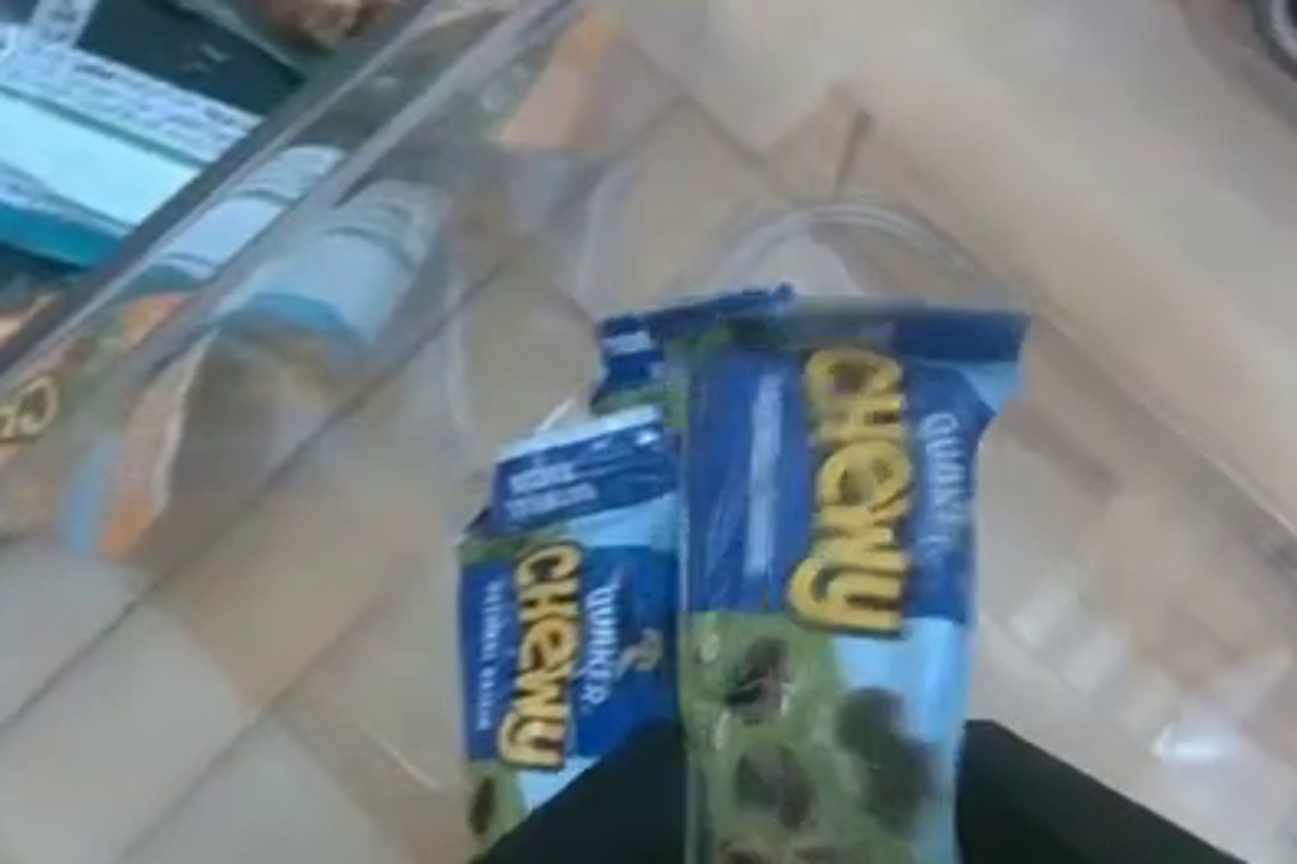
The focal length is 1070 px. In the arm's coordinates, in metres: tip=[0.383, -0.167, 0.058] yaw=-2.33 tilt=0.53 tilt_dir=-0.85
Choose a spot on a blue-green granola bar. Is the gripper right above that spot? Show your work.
Blue-green granola bar: at (822, 510)
Spot straight below the gripper: (822, 761)
Error right in the image ≈ -0.003 m
Error up in the image ≈ 0.022 m
Image right, in the arm's axes = (cos(yaw), sin(yaw)) = (cos(-2.33), sin(-2.33)) = (-0.688, -0.725)
Image up, in the arm's axes = (-sin(yaw), cos(yaw)) = (0.725, -0.688)
Move = error right × image right + error up × image up = -0.003 × (-0.688, -0.725) + 0.022 × (0.725, -0.688) = (0.018, -0.013) m
New position = tip + move = (0.383, -0.167) + (0.018, -0.013) = (0.401, -0.180) m
Length of the move = √(0.018² + (-0.013)²) = 0.022 m
Lined up (within 0.02 m)? 0.022 ≥ 0.02, so no
